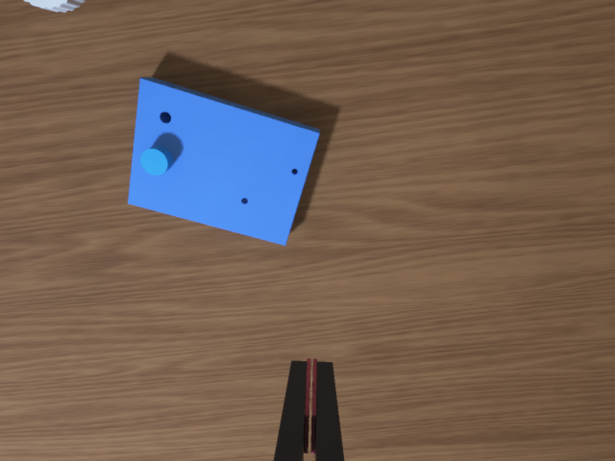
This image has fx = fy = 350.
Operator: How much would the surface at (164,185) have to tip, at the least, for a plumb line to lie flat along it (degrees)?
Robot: 90
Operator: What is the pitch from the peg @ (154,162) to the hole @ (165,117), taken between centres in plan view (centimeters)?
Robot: 2.8
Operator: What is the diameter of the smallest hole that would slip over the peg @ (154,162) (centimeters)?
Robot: 1.7
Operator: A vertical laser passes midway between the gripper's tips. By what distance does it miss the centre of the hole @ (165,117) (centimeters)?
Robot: 11.3
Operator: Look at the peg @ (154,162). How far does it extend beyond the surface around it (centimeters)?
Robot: 1.0
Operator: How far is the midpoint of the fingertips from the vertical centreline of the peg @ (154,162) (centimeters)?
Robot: 10.7
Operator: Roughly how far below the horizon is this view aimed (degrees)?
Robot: 66
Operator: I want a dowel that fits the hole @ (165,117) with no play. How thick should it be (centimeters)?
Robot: 0.7
